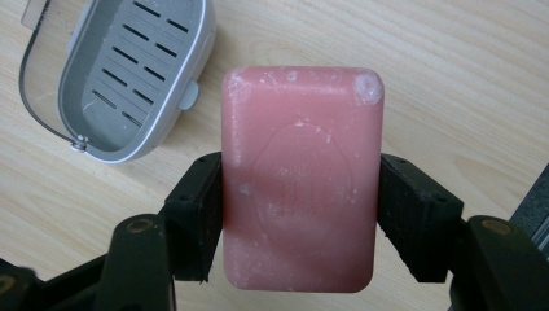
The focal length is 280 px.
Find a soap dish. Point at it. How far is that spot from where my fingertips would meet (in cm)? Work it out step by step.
Where the fingertips would meet: pixel (296, 171), depth ≈ 11.2 cm
Soap dish: pixel (132, 71), depth ≈ 18.3 cm
Ahead = object depth − fingertip depth = 18.3 − 11.2 = 7.1 cm
Right of the fingertips ≈ -10.1 cm
Down from the fingertips ≈ -6.1 cm
Total distance = √(ahead² + right² + down²) = √(7.1² + (-10.1)² + (-6.1)²) = 13.8 cm
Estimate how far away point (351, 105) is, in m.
0.084
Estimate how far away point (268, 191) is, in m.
0.088
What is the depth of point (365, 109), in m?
0.084
